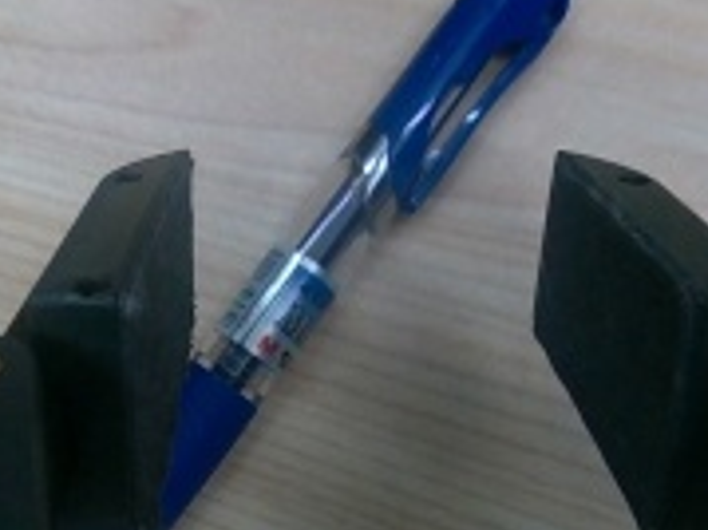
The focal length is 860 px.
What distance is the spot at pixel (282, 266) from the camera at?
12.2 centimeters
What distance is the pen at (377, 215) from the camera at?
12.8 centimeters
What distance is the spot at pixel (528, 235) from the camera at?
13.4 centimeters
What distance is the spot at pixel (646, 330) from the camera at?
8.1 centimeters
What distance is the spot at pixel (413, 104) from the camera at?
12.9 centimeters
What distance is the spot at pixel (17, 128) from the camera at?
13.9 centimeters
